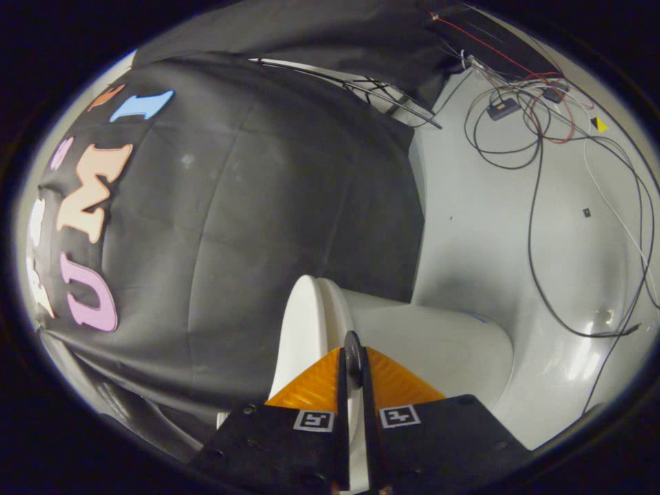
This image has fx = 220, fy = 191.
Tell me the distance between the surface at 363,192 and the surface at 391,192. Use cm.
Around 9.3 centimeters.
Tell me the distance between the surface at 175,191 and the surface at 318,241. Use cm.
Around 46.1 centimeters.
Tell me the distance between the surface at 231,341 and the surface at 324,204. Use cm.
Around 53.4 centimeters.
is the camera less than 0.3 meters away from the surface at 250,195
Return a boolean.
false
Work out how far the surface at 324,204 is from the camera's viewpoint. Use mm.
Maybe 591 millimeters.
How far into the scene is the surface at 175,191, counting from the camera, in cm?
It's roughly 50.1 centimeters from the lens.
